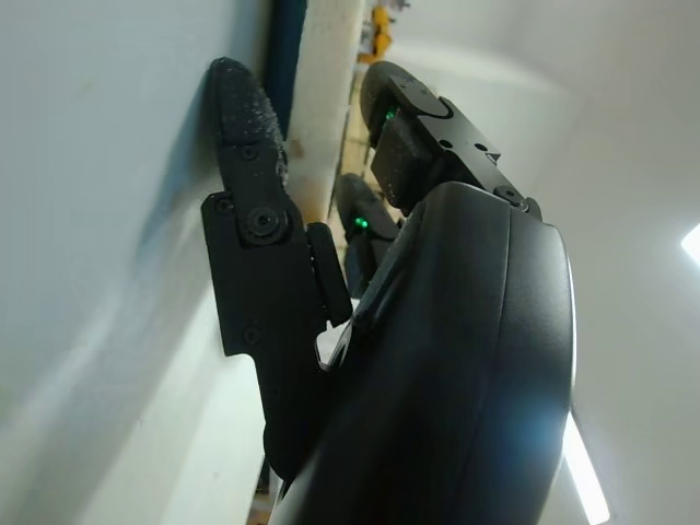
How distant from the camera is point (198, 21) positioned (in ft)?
0.27

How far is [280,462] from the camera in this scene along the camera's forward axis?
6.7 centimetres

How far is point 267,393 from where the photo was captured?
0.230 feet

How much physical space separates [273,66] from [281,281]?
99 mm

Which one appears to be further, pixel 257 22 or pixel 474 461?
pixel 257 22

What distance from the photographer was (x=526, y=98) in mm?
3310

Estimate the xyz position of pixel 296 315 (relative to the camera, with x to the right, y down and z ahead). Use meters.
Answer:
(-0.009, 0.013, 0.075)

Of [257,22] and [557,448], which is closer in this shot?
[557,448]

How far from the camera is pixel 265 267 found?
7.6cm

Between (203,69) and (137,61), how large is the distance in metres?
0.02

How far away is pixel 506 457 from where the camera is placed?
5.1cm

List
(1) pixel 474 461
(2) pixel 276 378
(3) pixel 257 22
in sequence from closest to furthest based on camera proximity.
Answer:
(1) pixel 474 461, (2) pixel 276 378, (3) pixel 257 22

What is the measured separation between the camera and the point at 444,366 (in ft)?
0.17

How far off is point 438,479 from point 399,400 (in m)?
0.01

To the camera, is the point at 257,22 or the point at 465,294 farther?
the point at 257,22

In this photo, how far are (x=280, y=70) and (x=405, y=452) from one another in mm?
135

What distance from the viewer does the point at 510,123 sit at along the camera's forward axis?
339.6 cm

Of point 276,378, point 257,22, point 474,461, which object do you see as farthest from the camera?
point 257,22

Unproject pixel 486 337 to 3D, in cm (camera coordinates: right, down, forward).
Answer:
(2.5, 1.4, 5.5)

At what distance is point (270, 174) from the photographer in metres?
0.08

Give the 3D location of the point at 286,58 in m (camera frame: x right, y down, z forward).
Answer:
(-0.021, -0.078, 0.130)

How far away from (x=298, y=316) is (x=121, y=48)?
62mm

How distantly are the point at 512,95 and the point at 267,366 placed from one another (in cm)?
404.3
